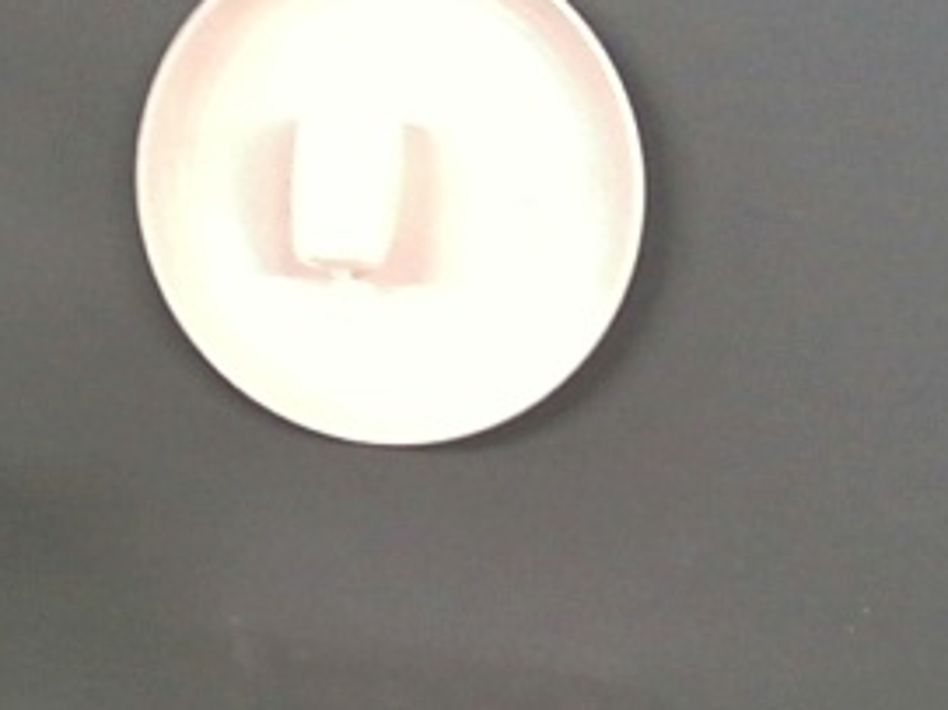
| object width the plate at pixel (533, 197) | 19.8 cm |
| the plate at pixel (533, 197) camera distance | 52.2 cm |
